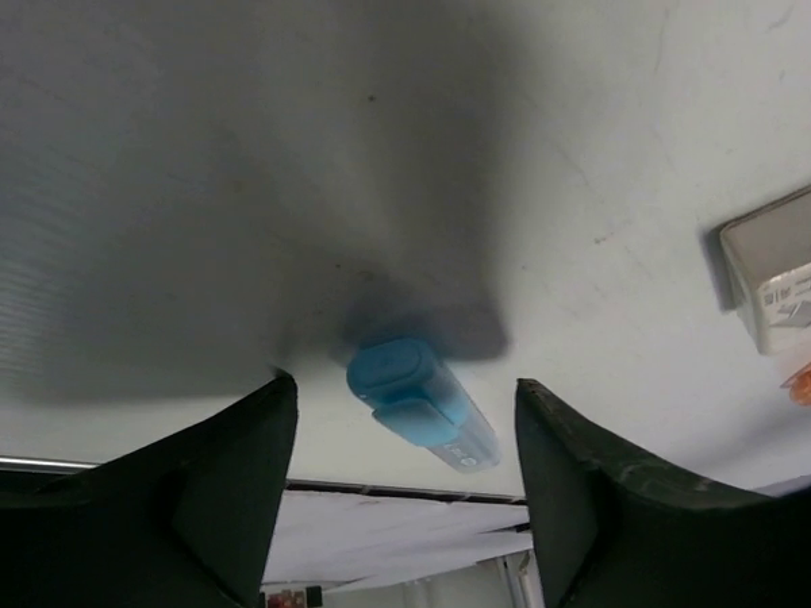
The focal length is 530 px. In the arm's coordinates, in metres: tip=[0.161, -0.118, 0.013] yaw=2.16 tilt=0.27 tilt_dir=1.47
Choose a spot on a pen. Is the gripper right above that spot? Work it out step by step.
Pen: pixel (422, 406)
Spot straight below the gripper: (403, 389)
Gap right in the picture ≈ 0.003 m
Gap up in the picture ≈ 0.006 m (measured in the arm's xy plane; from this camera angle, the point appears below the landing spot)
Picture right, in the arm's axes = (cos(yaw), sin(yaw)) = (cos(2.16), sin(2.16)) = (-0.556, 0.831)
Picture up, in the arm's axes = (-sin(yaw), cos(yaw)) = (-0.831, -0.556)
Move = gap right × picture right + gap up × picture up = 0.003 × (-0.556, 0.831) + 0.006 × (-0.831, -0.556) = (-0.007, -0.001) m
Target = tip + move = (0.161, -0.118) + (-0.007, -0.001) = (0.154, -0.119) m
Length of the move = √((-0.007)² + (-0.001)²) = 0.007 m
Lined up (within 0.02 m)? 0.007 < 0.02, so yes
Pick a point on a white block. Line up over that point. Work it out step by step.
White block: pixel (796, 277)
Spot straight below the gripper: (403, 389)
Gap right in the picture ≈ 0.082 m
Gap up in the picture ≈ 0.047 m
Picture right, in the arm's axes = (cos(yaw), sin(yaw)) = (cos(2.16), sin(2.16)) = (-0.556, 0.831)
Picture up, in the arm's axes = (-sin(yaw), cos(yaw)) = (-0.831, -0.556)
Move = gap right × picture right + gap up × picture up = 0.082 × (-0.556, 0.831) + 0.047 × (-0.831, -0.556) = (-0.085, 0.042) m
Target = tip + move = (0.161, -0.118) + (-0.085, 0.042) = (0.076, -0.076) m
Length of the move = √((-0.085)² + 0.042²) = 0.095 m
Lined up before moving (within 0.02 m)? 0.095 ≥ 0.02, so no
